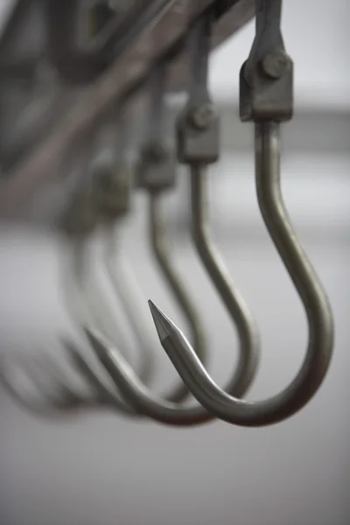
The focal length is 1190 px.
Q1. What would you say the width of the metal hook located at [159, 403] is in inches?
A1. 3.4

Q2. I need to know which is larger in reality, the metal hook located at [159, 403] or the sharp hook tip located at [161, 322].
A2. metal hook

